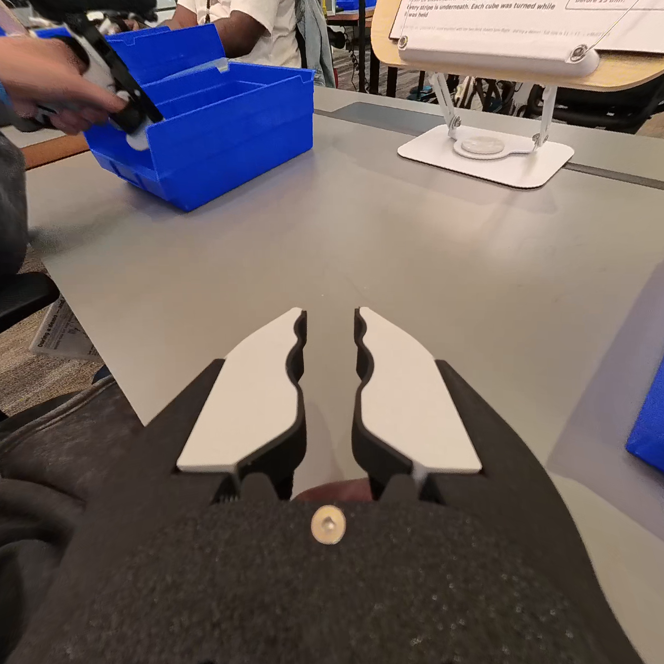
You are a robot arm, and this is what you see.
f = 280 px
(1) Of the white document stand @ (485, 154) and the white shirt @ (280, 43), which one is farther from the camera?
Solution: white shirt
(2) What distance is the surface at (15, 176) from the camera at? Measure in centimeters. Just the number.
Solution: 30.9
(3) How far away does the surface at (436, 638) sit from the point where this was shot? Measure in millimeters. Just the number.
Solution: 38
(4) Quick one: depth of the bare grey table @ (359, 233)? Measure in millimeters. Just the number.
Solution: 330
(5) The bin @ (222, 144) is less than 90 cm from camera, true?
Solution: Yes.
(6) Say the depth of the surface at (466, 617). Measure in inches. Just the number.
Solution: 1.6
